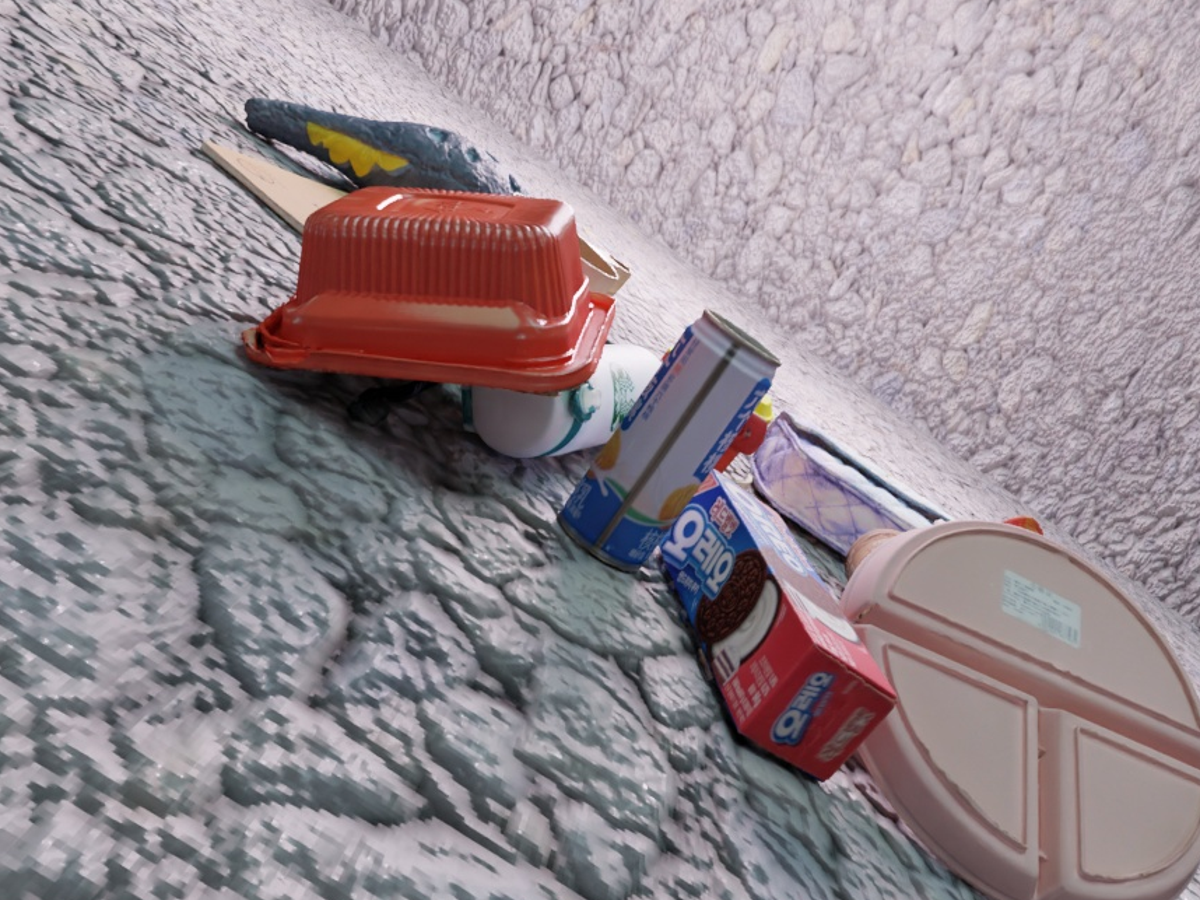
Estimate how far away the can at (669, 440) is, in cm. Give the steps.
Opposite edges: (746, 332), (591, 553)
Real span across the line of sight ≈ 14.0 cm
Span in pixels = √((746 − 591)² + (553 − 332)²) = 270 px
Focal length ≈ 1280 px
Distance from the camera = focal length × real span / span in pixels = 1280 × 14.0 / 270 = 66.4 cm
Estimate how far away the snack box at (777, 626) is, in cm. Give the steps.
Opposite edges: (686, 503), (846, 760)
Real span across the line of sight ≈ 15.4 cm
Span in pixels = √((846 − 686)² + (760 − 503)²) = 303 px
Distance from the camera = focal length × real span / span in pixels = 1280 × 15.4 / 303 = 65.1 cm
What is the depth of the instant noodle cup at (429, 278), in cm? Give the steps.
Opposite edges: (247, 330), (597, 365)
Real span across the line of sight ≈ 17.7 cm
Span in pixels = √((597 − 247)² + (365 − 330)²) = 352 px
Distance from the camera = focal length × real span / span in pixels = 1280 × 17.7 / 352 = 64.4 cm
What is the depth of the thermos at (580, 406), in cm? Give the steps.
Opposite edges: (463, 420), (661, 360)
Real span across the line of sight ≈ 12.6 cm
Span in pixels = √((661 − 463)² + (420 − 360)²) = 207 px
Distance from the camera = focal length × real span / span in pixels = 1280 × 12.6 / 207 = 77.9 cm
